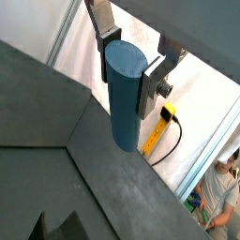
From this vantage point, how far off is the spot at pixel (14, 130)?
Roughly 39.3 cm.
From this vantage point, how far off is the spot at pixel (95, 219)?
Roughly 41.2 cm.
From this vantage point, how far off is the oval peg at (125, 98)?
Roughly 12.6 cm.
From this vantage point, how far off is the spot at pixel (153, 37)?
Roughly 70.9 cm.
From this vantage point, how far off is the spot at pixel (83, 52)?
Roughly 88.1 cm.
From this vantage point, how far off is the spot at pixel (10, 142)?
Roughly 38.5 cm.
